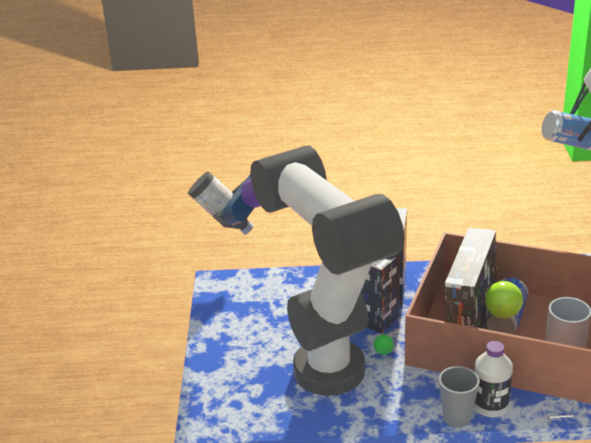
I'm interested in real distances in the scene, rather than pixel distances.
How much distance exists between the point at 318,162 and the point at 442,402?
50.5 cm

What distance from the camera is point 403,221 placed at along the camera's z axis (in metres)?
2.009

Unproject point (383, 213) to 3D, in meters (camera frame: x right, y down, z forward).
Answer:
(0.140, -0.014, 1.592)

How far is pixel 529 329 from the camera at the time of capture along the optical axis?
6.535ft

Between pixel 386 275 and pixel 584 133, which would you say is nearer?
pixel 386 275

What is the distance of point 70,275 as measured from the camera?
3.556 meters

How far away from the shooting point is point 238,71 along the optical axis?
16.364 ft

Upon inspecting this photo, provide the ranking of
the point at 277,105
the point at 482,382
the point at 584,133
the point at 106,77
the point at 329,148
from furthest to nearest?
1. the point at 106,77
2. the point at 277,105
3. the point at 329,148
4. the point at 584,133
5. the point at 482,382

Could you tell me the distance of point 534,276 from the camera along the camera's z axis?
206.3 cm

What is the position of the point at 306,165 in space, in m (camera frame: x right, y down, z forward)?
(0.020, -0.106, 1.891)

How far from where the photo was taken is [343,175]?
4.067 meters

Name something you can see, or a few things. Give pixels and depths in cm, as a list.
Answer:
- mug (568, 322): 184.1 cm

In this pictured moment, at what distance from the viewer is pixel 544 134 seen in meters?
2.143

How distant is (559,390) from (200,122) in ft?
9.727

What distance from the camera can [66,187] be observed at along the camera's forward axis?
4.084m

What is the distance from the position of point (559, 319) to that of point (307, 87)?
10.147 ft

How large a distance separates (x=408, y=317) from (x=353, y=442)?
256mm

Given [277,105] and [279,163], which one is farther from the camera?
[277,105]
